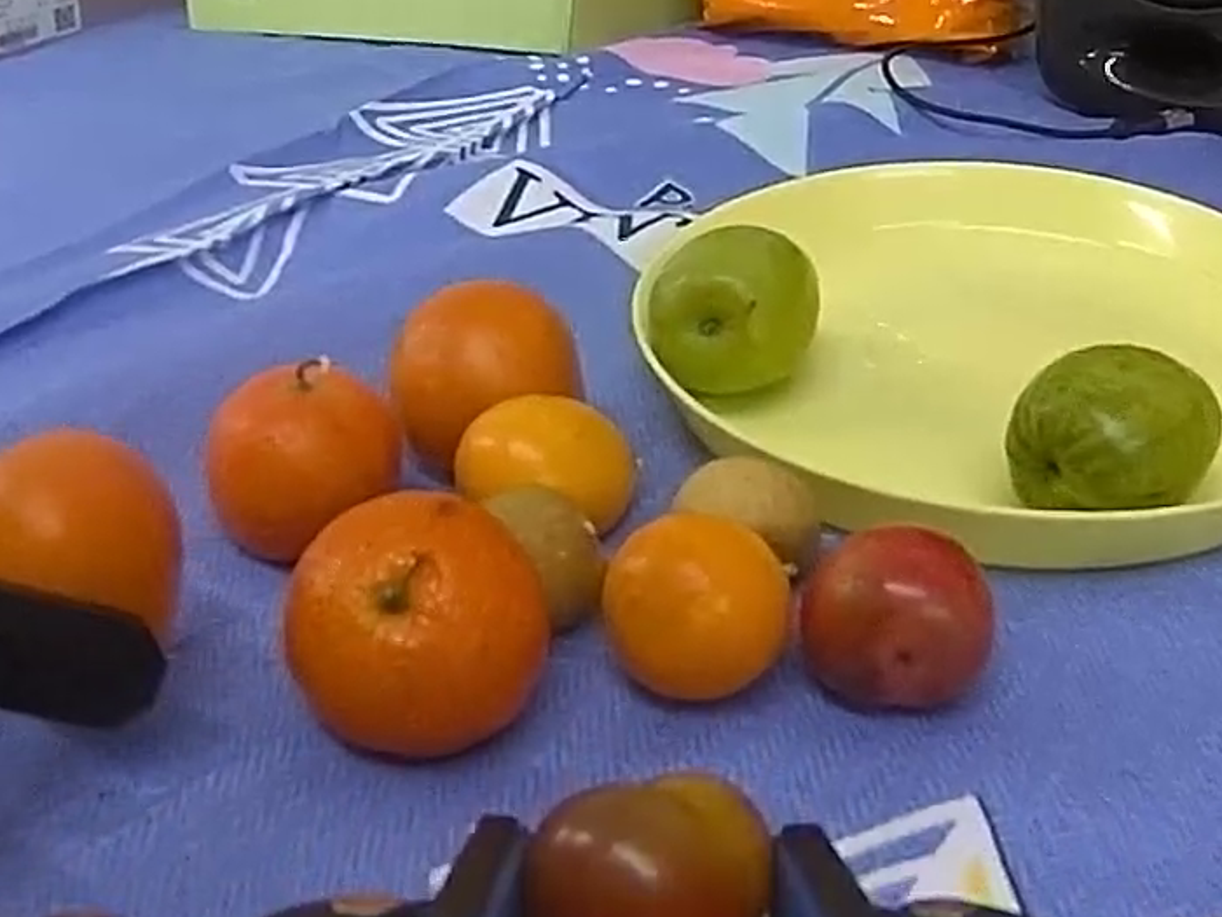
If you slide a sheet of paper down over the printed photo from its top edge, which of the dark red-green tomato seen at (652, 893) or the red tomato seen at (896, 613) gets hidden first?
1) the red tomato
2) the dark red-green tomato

1) the red tomato

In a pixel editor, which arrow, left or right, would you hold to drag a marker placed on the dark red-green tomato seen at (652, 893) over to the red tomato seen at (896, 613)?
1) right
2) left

1) right

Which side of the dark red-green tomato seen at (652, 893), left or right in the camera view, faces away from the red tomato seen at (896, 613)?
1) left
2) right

1) left

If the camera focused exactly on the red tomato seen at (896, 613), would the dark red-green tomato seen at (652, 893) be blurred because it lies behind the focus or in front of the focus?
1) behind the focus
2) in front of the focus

2) in front of the focus

